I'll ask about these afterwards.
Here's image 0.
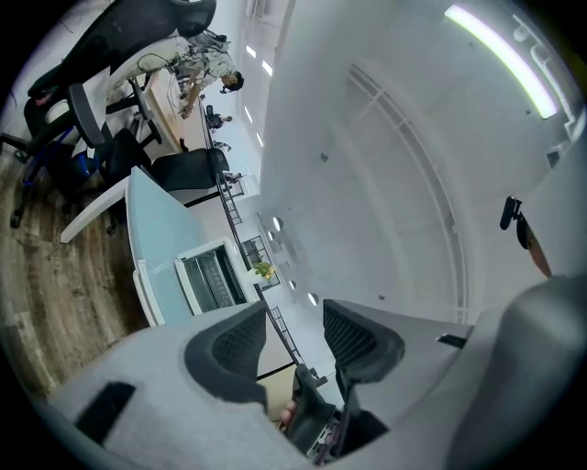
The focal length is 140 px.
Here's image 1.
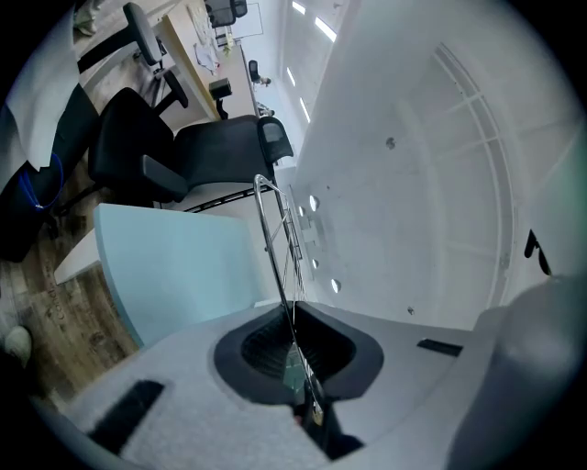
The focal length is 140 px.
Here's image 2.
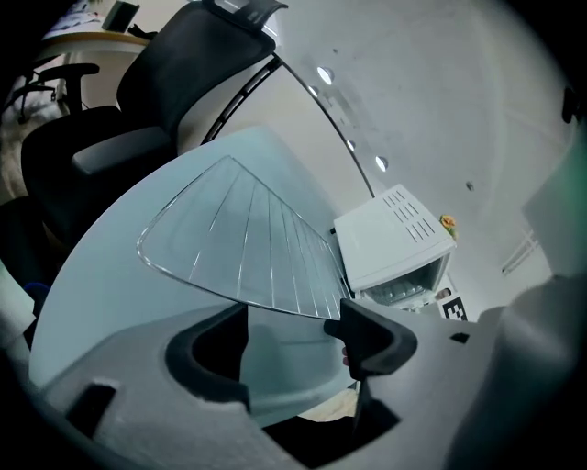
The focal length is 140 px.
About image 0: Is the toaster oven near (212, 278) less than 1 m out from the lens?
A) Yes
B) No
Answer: A) Yes
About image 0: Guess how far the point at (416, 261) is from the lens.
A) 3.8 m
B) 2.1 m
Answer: B) 2.1 m
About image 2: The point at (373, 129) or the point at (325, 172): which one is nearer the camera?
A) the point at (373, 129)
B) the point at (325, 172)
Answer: B) the point at (325, 172)
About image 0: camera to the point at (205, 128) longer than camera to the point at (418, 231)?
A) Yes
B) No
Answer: B) No
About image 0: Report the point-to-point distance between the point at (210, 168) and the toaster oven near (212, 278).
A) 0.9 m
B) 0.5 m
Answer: A) 0.9 m
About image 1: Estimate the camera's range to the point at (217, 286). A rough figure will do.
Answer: 0.4 m
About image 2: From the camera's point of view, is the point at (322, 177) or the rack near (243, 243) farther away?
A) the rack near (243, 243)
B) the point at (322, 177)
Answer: B) the point at (322, 177)
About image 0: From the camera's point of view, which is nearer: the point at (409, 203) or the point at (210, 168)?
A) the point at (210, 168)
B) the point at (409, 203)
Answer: A) the point at (210, 168)
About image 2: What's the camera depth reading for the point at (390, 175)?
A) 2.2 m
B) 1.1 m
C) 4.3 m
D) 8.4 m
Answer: C) 4.3 m
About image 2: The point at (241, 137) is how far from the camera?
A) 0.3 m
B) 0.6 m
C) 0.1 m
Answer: A) 0.3 m
